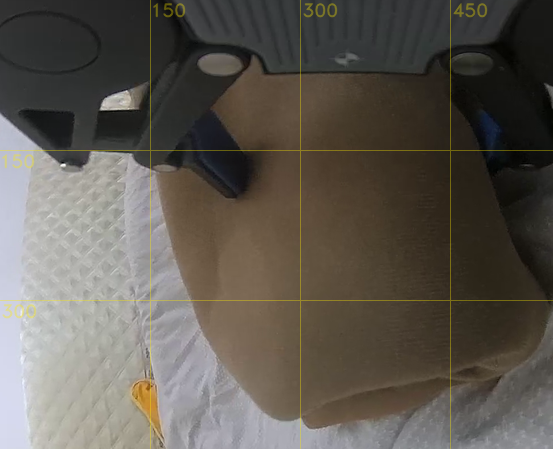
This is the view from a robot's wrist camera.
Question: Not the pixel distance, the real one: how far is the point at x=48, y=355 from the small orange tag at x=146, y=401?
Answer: 32.5 cm

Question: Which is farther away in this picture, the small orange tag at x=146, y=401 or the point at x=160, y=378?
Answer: the small orange tag at x=146, y=401

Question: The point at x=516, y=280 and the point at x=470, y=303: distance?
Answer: 1.7 cm

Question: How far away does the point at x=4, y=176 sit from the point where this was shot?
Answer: 133.4 cm

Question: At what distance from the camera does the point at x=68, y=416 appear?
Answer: 93.3 cm

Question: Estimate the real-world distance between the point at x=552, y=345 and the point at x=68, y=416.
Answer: 111.9 cm

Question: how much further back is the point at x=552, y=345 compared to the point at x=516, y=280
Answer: 2.6 cm

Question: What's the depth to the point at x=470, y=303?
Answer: 10.2 cm

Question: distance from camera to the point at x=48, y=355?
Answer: 100.7 cm

